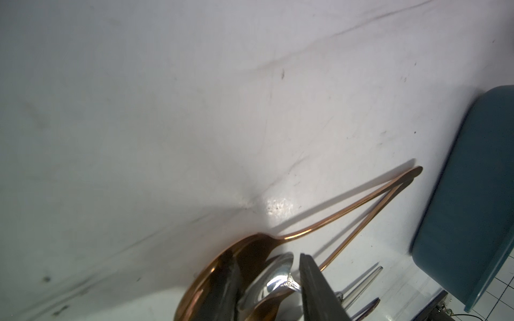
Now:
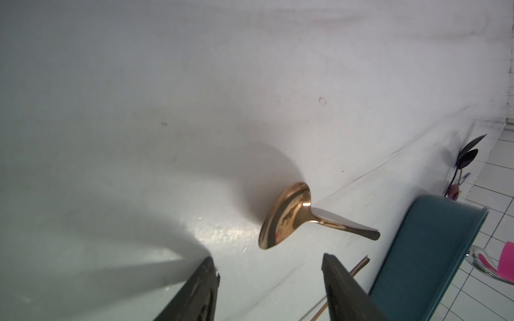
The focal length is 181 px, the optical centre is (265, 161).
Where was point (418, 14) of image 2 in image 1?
out of view
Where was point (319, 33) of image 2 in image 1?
out of view
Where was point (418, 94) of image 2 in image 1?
out of view
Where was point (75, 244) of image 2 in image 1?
out of view
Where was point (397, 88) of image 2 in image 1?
out of view
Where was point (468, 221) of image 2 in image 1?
out of view
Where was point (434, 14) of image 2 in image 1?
out of view
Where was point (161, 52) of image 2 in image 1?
out of view
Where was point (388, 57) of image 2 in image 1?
out of view
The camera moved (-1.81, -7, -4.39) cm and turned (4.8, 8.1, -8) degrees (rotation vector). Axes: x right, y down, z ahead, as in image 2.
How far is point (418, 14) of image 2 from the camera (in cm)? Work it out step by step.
Match in image 1: out of view, so can't triangulate
Depth ~ 12.3 cm
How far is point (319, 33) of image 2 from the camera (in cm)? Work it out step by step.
Match in image 1: out of view, so can't triangulate
Depth ~ 8.4 cm
